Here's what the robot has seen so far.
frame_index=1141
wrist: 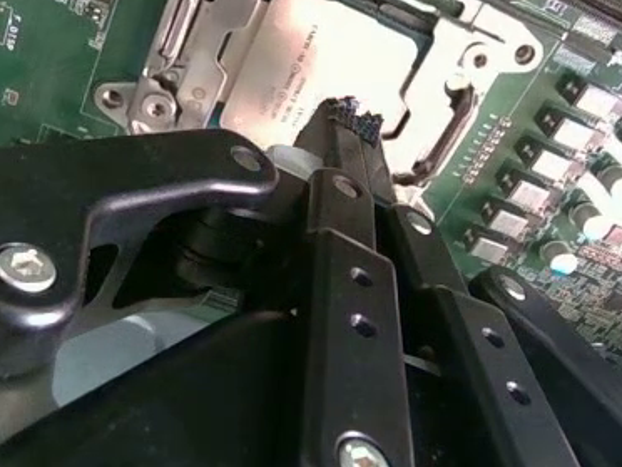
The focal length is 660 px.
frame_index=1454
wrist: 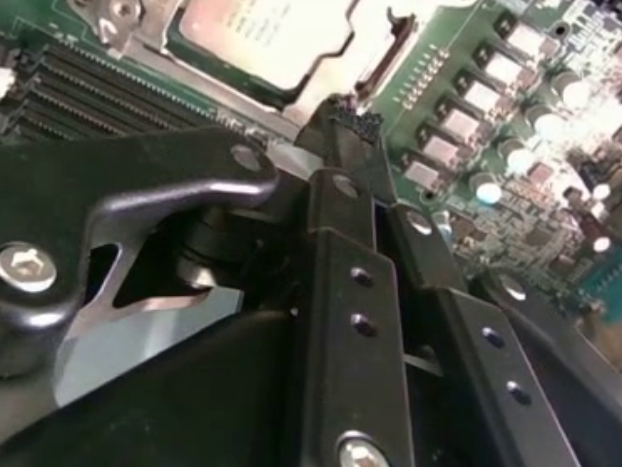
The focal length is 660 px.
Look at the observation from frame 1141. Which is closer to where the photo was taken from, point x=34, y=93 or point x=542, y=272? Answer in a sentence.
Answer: Pretty sure it's point x=34, y=93.
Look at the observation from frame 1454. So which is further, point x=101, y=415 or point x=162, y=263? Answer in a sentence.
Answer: That's point x=162, y=263.
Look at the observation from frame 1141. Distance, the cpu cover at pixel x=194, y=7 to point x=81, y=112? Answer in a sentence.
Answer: The distance is about 46 mm.
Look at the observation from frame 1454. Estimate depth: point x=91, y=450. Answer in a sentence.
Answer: That's 62 mm.
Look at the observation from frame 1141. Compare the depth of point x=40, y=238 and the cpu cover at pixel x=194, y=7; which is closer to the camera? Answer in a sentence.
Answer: The nearer one is point x=40, y=238.
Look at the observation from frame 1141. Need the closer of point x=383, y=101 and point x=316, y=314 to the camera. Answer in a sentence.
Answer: Pretty sure it's point x=316, y=314.
